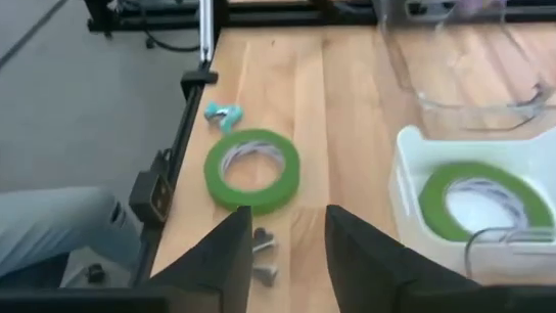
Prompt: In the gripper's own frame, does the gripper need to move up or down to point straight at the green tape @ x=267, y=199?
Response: down

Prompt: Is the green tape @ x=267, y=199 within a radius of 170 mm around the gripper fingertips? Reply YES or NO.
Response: NO

